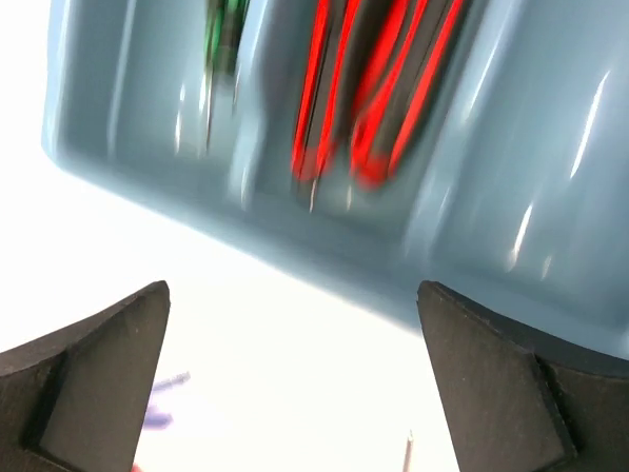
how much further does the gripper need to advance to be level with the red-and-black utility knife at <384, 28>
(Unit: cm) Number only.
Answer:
16.6
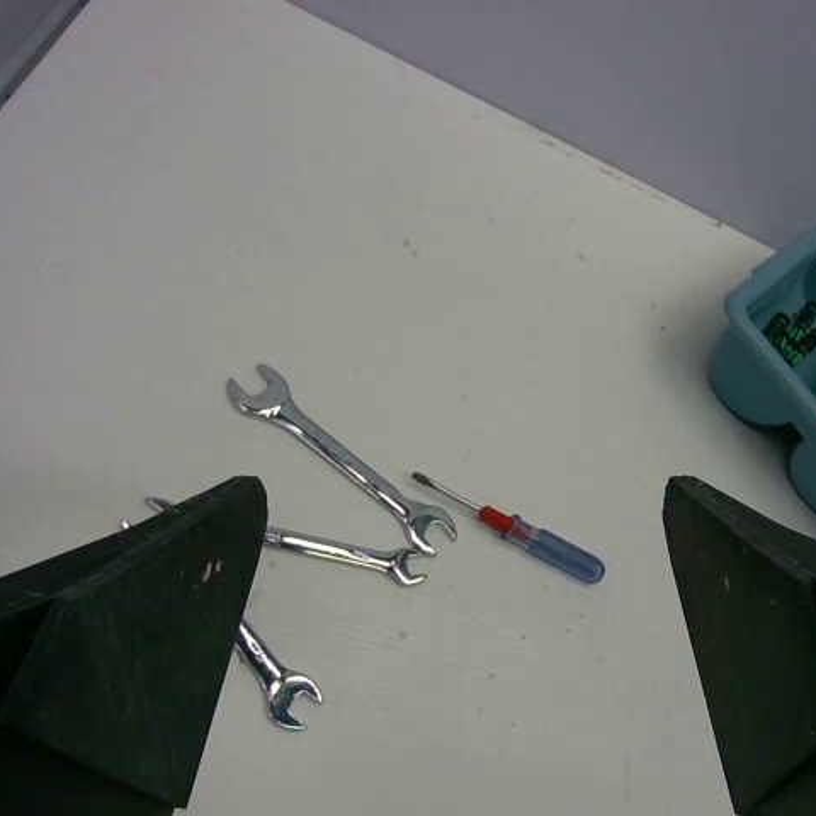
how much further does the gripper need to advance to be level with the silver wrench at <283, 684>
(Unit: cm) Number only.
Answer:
3.7
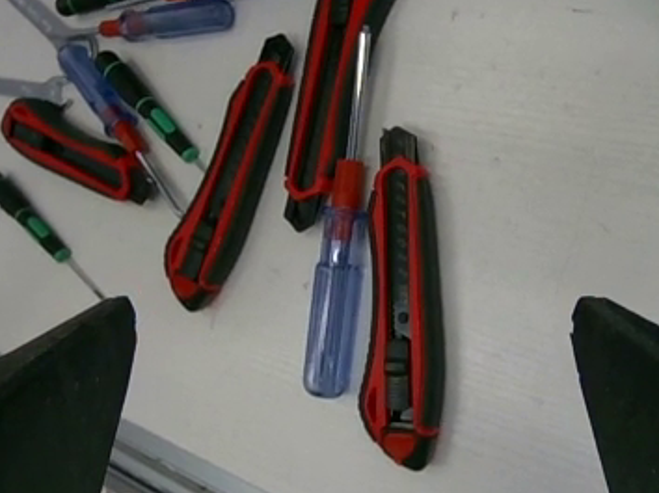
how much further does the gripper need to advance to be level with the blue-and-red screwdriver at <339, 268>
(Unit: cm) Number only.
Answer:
13.5
